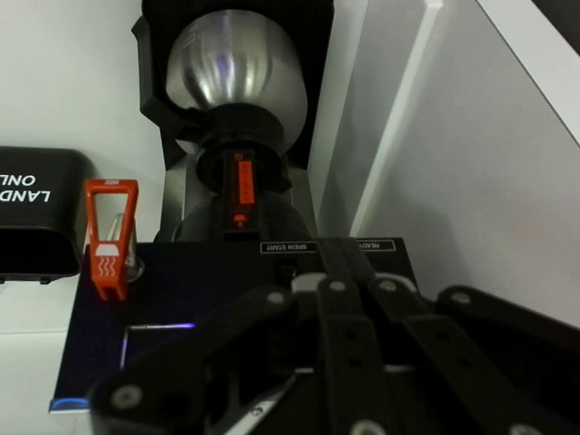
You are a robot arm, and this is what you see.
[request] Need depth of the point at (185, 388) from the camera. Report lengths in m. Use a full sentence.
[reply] The point at (185, 388) has a depth from the camera of 0.087m.
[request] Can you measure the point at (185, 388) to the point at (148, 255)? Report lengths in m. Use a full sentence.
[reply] The direct distance between the point at (185, 388) and the point at (148, 255) works out to 0.212m.
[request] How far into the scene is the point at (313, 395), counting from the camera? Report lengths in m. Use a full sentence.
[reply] Seen from the camera, the point at (313, 395) lies at a depth of 0.089m.
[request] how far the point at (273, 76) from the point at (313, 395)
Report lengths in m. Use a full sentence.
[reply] The distance of the point at (273, 76) from the point at (313, 395) is about 0.438m.
